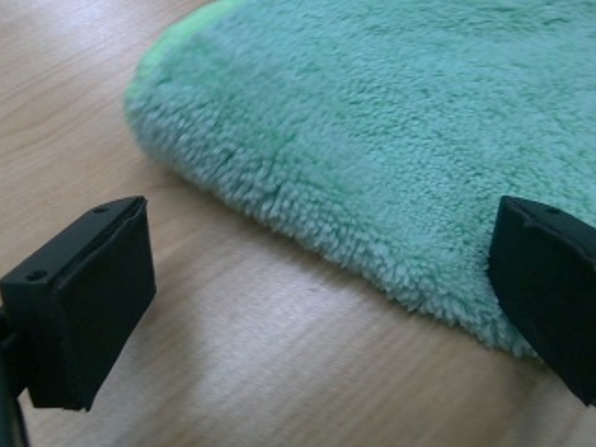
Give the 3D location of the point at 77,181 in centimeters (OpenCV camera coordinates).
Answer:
(-6.6, -1.3, 11.9)

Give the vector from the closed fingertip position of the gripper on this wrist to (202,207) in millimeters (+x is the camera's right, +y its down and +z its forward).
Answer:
(-36, -11, 1)

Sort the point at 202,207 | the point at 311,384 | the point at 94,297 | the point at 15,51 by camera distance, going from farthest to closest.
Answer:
the point at 15,51 → the point at 202,207 → the point at 311,384 → the point at 94,297

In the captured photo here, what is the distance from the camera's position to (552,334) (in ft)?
0.248

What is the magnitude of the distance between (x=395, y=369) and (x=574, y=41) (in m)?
0.119

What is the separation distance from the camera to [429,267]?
9.2 centimetres

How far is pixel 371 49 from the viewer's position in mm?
121

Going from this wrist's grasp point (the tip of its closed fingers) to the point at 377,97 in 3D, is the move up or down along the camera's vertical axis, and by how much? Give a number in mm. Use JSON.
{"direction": "up", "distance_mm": 41}

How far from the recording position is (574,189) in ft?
0.336

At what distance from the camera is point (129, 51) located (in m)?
0.144

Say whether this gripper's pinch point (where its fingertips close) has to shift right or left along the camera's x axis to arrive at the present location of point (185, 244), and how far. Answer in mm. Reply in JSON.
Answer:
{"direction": "left", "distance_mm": 40}

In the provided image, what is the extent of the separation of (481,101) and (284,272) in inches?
2.89

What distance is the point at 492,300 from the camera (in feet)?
0.295

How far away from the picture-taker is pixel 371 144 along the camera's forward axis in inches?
4.14

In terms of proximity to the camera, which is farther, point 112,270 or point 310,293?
point 310,293

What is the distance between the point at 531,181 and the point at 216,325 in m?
0.087

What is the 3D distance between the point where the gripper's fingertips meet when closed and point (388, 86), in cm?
4.8

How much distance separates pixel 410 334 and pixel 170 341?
0.191ft

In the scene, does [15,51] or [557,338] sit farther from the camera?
[15,51]

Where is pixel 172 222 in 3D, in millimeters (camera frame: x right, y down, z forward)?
(-35, 0, 112)

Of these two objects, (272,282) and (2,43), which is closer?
(272,282)

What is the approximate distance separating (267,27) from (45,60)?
0.085 m

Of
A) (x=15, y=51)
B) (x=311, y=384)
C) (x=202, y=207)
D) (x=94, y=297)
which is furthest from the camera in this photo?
(x=15, y=51)

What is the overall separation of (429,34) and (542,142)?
1.91 inches

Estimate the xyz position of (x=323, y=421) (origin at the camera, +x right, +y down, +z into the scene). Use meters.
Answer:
(0.006, 0.044, 0.089)

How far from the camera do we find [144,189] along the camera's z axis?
117mm

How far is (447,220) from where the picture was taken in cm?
9.8
